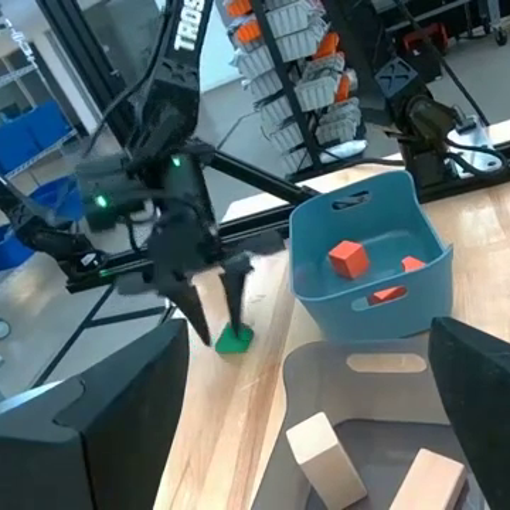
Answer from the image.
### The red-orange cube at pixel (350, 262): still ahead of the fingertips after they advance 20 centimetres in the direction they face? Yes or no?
Yes.

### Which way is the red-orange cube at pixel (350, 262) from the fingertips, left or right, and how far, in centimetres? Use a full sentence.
Measured left/right from the fingertips, the red-orange cube at pixel (350, 262) sits 8.3 centimetres to the right.

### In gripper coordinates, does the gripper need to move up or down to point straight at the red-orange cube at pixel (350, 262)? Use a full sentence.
In the gripper's own frame, the vertical direction toward the red-orange cube at pixel (350, 262) is down.

